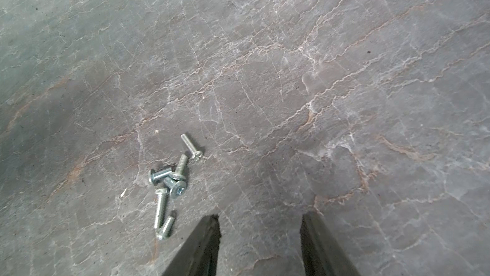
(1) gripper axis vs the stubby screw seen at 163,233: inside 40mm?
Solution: no
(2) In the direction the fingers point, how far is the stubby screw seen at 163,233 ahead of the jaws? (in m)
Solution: 0.026
